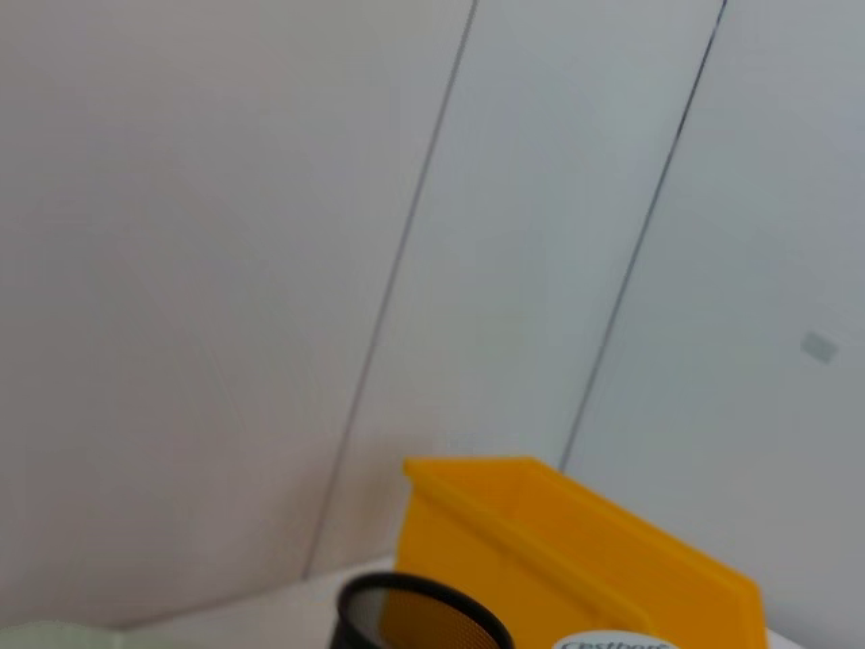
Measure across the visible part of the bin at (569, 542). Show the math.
Physical size ≈ 19.2 cm
Edge pixels: (398, 553), (703, 553)
Size in the image = 703 - 398 = 305 px
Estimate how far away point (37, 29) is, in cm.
33.1
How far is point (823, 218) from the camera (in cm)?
78.6
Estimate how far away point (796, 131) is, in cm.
80.2
